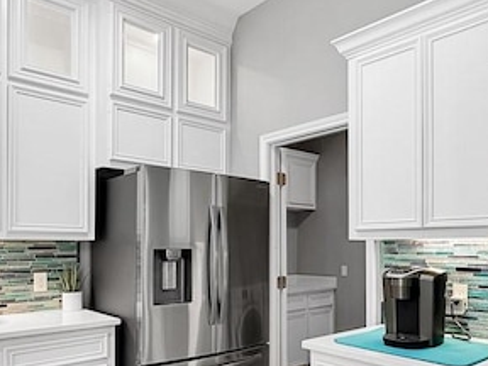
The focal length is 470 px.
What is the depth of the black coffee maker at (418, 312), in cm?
197.8
